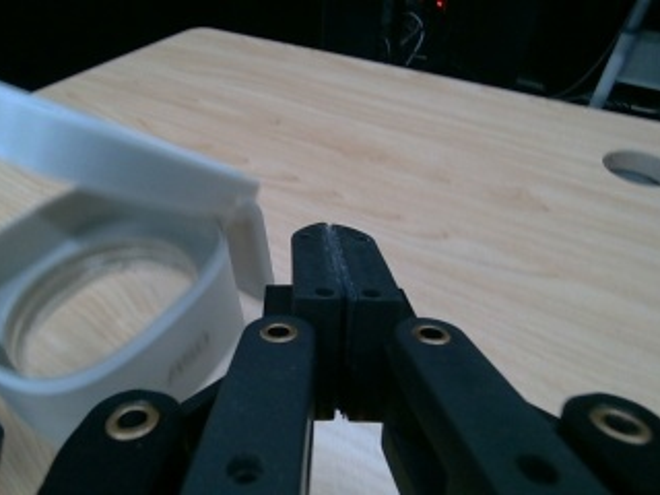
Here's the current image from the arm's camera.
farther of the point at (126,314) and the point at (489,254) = The point at (489,254)
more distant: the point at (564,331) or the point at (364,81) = The point at (364,81)
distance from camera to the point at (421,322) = 3.0 in
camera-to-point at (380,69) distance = 19.6 in
